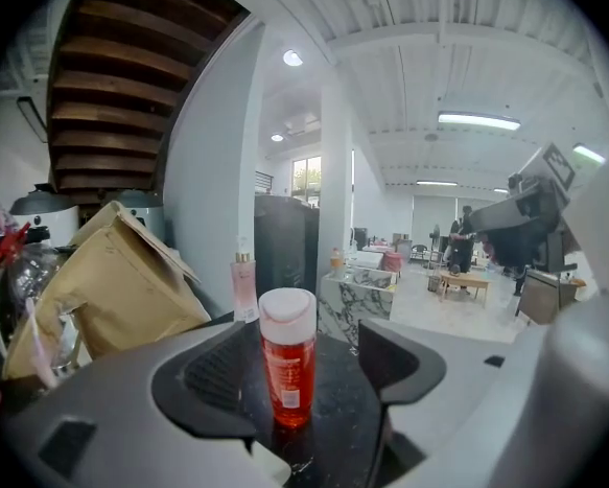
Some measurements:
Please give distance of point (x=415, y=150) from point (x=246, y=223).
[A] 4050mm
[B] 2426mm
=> [A] 4050mm
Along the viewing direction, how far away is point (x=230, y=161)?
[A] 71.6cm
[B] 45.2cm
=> [A] 71.6cm
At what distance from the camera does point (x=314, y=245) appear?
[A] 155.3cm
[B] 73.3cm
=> [A] 155.3cm
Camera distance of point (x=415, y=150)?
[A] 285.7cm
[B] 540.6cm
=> [A] 285.7cm
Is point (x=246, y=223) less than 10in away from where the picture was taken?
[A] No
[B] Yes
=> [A] No
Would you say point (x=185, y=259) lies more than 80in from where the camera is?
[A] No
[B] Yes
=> [A] No
